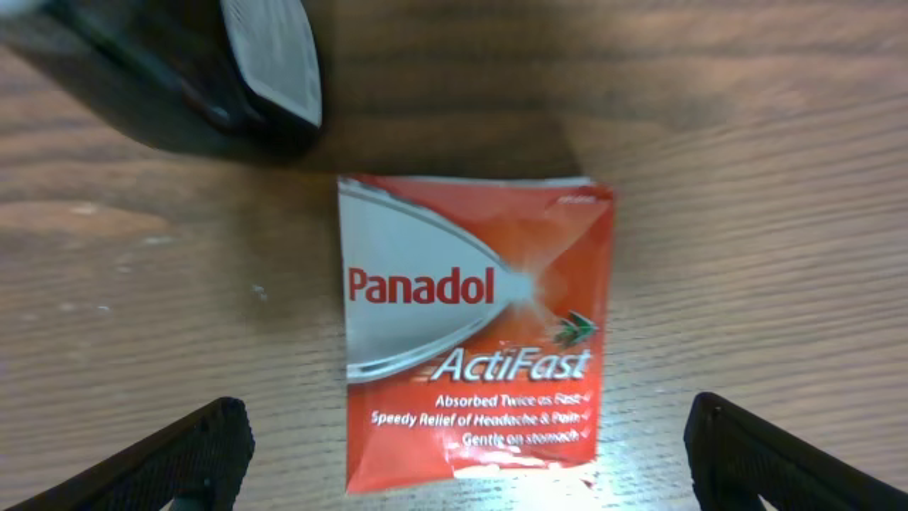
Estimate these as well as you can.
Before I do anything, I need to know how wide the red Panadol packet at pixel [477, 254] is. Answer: 6.6 cm.
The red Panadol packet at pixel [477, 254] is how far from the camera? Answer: 11.5 cm.
